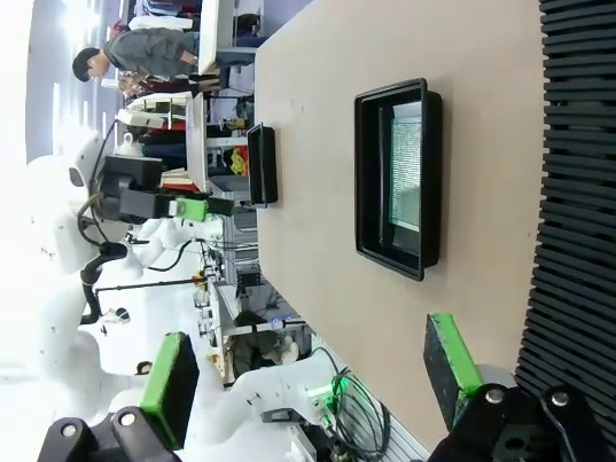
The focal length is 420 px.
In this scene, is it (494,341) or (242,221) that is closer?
(494,341)

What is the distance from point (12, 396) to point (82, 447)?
193.41 inches

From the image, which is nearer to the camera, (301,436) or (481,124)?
(481,124)

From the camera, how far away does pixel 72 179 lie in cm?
47.1

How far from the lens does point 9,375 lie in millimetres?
3649

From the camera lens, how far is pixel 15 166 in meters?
3.49

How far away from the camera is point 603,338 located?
204 millimetres

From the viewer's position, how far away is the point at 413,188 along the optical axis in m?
0.43

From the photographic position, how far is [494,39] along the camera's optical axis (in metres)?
0.29

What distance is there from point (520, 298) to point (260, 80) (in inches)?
33.26

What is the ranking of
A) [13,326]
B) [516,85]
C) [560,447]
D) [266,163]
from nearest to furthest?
[560,447] < [516,85] < [266,163] < [13,326]

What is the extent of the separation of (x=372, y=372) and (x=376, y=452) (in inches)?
17.29

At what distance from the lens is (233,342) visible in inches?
115.34

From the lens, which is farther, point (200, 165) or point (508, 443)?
point (200, 165)

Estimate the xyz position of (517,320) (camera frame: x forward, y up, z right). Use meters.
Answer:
(0.301, -0.073, 0.169)

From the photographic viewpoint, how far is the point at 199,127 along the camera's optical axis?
2.49 m

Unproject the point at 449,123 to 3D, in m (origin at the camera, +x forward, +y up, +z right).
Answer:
(0.365, 0.101, 0.131)

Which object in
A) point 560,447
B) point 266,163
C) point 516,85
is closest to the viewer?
point 560,447

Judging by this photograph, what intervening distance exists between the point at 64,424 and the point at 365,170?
1.426 ft

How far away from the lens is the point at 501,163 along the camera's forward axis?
30.8 cm

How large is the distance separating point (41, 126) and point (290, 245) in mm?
4496

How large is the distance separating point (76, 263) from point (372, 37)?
512 millimetres

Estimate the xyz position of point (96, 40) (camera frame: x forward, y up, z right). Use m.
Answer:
(5.855, 3.160, -3.584)
